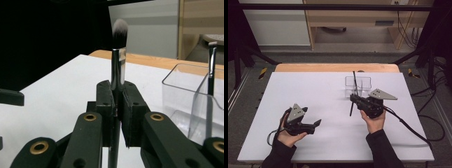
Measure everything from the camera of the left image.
the spot at column 37, row 108 or the spot at column 87, row 117 in front	the spot at column 87, row 117
the spot at column 9, row 43 depth	40.8 in
camera-to-spot at column 188, row 125 distance	9.0 in
the spot at column 152, row 29 depth value	58.0 in
Euclidean distance the spot at column 37, row 108 to the spot at column 152, row 29	53.4 in
the spot at column 188, row 94 z distance from camera	7.8 in
the spot at column 188, row 94 / the spot at column 188, row 125 distance	2.3 in
